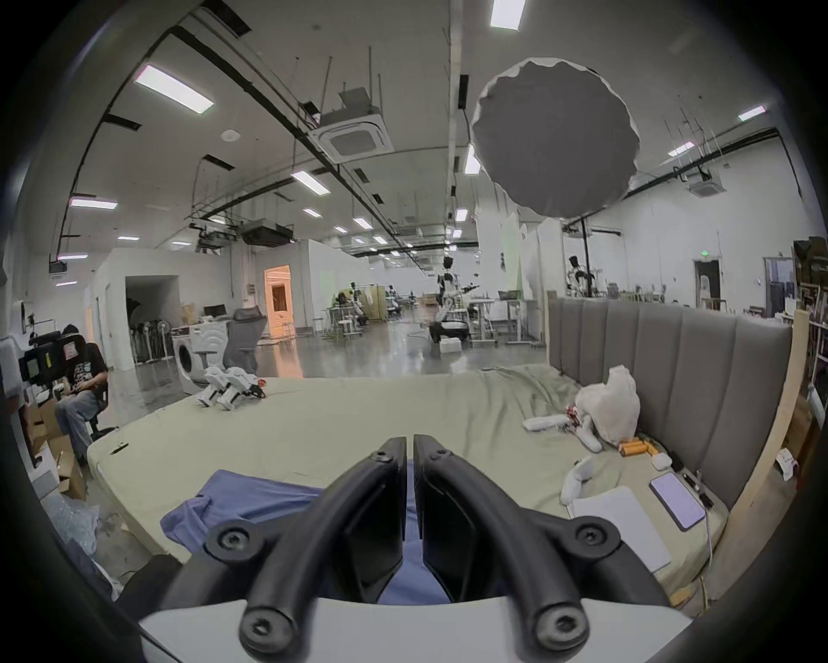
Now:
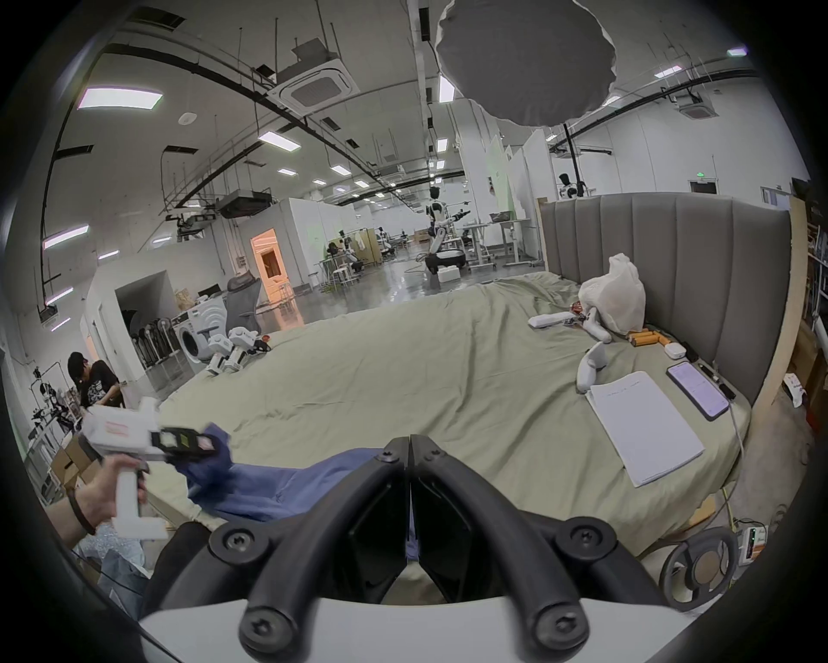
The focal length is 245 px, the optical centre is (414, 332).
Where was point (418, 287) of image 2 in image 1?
[419, 354]
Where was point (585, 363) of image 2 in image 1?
[572, 476]
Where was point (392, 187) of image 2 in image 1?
[408, 247]
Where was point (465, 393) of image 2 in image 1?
hidden
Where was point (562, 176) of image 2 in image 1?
[571, 258]
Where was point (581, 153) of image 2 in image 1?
[591, 234]
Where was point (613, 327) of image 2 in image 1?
[605, 437]
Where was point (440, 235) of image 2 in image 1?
[448, 305]
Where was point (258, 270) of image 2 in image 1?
[265, 302]
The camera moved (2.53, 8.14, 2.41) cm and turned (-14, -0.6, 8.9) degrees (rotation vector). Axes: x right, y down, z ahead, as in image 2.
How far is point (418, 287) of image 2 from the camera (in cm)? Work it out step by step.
Match in image 1: (419, 354)
Lens distortion: small
With the camera's turn undone = (419, 354) rotated by (14, 0.6, -8.9) degrees = (420, 293)
Parallax in y = 293 − 287 = 6 px, too small to triangulate
Estimated depth ≈ 380.2 cm
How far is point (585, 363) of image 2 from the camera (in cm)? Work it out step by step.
Match in image 1: (572, 476)
Lens distortion: too large to triangulate
Estimated depth ≈ 41.7 cm
